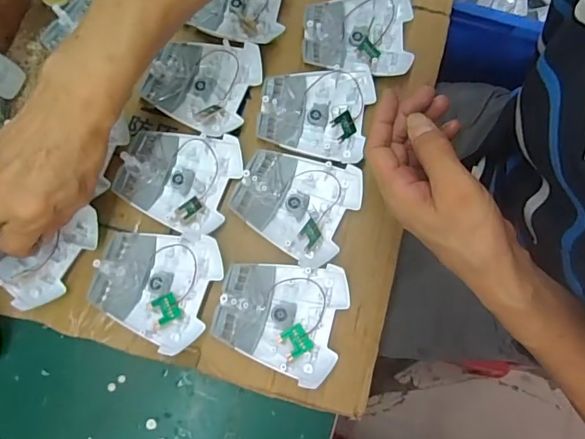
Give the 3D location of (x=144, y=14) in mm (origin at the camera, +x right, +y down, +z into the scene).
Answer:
(-101, -139, 299)

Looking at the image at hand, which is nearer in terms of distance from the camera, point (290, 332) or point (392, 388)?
point (290, 332)

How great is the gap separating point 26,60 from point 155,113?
0.154 m

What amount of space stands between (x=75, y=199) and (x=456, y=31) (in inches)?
20.22

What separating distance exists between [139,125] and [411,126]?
0.267 meters

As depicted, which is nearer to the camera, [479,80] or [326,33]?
[326,33]

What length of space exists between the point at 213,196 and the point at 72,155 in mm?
132

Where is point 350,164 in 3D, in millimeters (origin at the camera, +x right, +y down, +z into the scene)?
(53, -50, 411)

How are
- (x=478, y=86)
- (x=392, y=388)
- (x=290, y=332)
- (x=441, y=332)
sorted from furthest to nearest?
(x=392, y=388), (x=478, y=86), (x=441, y=332), (x=290, y=332)

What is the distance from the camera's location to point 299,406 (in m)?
0.386

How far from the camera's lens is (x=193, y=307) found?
15.06 inches

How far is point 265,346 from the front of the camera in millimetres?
383

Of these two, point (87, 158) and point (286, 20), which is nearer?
point (87, 158)

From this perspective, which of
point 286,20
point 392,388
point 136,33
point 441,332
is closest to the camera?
point 136,33

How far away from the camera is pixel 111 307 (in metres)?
0.384

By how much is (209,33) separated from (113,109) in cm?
17.8

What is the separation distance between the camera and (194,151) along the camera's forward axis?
423 mm

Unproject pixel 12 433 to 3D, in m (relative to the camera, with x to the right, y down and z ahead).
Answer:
(-0.242, 0.185, 0.372)

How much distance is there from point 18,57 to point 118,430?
0.387m

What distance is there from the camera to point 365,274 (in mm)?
414

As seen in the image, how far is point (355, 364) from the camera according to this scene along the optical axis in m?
0.389

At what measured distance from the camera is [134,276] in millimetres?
394

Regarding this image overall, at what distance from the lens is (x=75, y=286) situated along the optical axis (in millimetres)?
395
